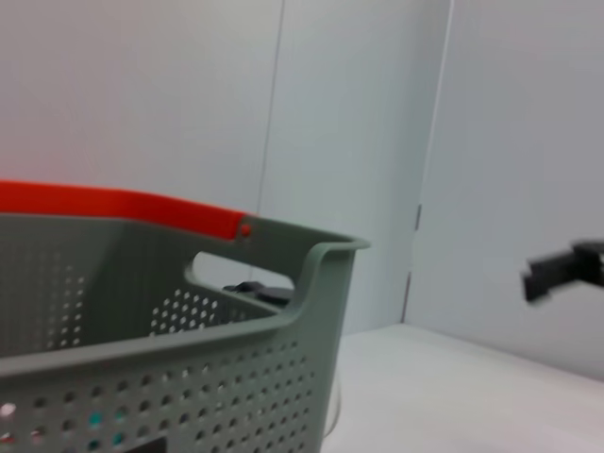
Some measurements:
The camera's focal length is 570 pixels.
Q: What is the depth value of point (x=539, y=341), in m? Tell me briefly.
A: Close to 0.874 meters.
Q: Am I right that point (x=279, y=53) is closer to the camera than point (x=242, y=437), or not? Yes or no?
A: No.
Q: From where the camera is, is point (x=156, y=303) the more distant one compared to point (x=315, y=166)? Yes or no?
A: No.
Q: distance camera point (x=250, y=47)
Report lengths in m. Tell me briefly.
A: 0.612 meters or so.
